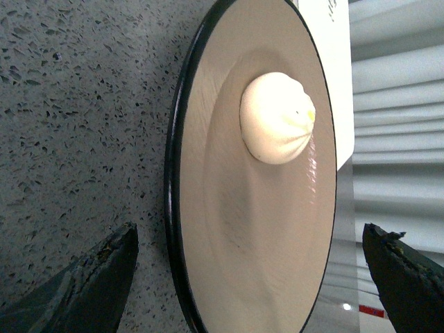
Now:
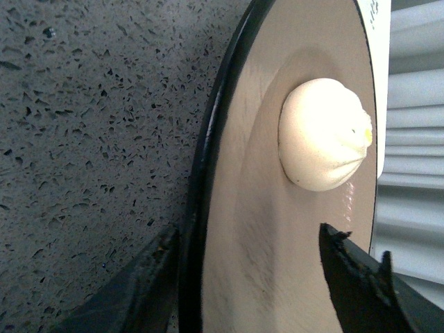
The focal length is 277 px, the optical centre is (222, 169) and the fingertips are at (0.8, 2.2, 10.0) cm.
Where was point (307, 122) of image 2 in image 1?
[261, 108]
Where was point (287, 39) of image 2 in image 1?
[236, 42]
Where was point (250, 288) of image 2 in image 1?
[227, 244]
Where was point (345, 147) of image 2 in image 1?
[292, 126]
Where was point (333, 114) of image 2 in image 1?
[280, 100]
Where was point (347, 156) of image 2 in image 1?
[294, 133]
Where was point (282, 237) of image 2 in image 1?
[252, 204]
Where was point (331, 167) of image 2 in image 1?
[283, 143]
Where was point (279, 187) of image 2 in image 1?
[245, 163]
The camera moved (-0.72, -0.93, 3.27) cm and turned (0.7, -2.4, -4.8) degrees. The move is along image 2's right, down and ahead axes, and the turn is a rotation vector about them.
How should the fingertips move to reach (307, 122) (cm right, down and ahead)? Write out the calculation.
Same point in image 1: (261, 108)
Lens distortion: small
With the camera's turn undone = (261, 108) rotated by (-0.7, 2.4, 4.8) degrees = (278, 115)
Disparity in x = 278 - 307 = -29 px
Pixels from centre = 278 - 222 = 56 px
Depth = (focal length * move right - pixels from centre * move ahead) / disparity = (277 * (-0.72) - 56 * 3.27) / (-29) = (-199.44 - 183.12) / (-29) = -382.56 / (-29) = 13.2 cm
Right of the camera = (x - centre x) * depth / focal length = (307 - 222) * 13.2 / 277 = 4.1 cm
Down from the camera = (y - centre y) * depth / focal length = (122 - 169) * 13.2 / 277 = -2.2 cm
From the fingertips = (right, down, depth) - fingertips = (4.1, -2.2, 13.2) - (0.8, 2.2, 10.0) = (3.3, -4.4, 3.2) cm
Between the fingers? no
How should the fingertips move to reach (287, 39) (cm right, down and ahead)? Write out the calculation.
Same point in image 1: (236, 42)
Lens distortion: small
With the camera's turn undone = (236, 42) rotated by (-0.7, 2.4, 4.8) degrees = (258, 48)
Disparity in x = 258 - 287 = -29 px
Pixels from centre = 258 - 222 = 36 px
Depth = (focal length * move right - pixels from centre * move ahead) / disparity = (277 * (-0.72) - 36 * 3.27) / (-29) = (-199.44 - 117.72) / (-29) = -317.16 / (-29) = 10.9 cm
Right of the camera = (x - centre x) * depth / focal length = (287 - 222) * 10.9 / 277 = 2.6 cm
Down from the camera = (y - centre y) * depth / focal length = (39 - 169) * 10.9 / 277 = -5.1 cm
From the fingertips = (right, down, depth) - fingertips = (2.6, -5.1, 10.9) - (0.8, 2.2, 10.0) = (1.8, -7.3, 0.9) cm
Between the fingers? no
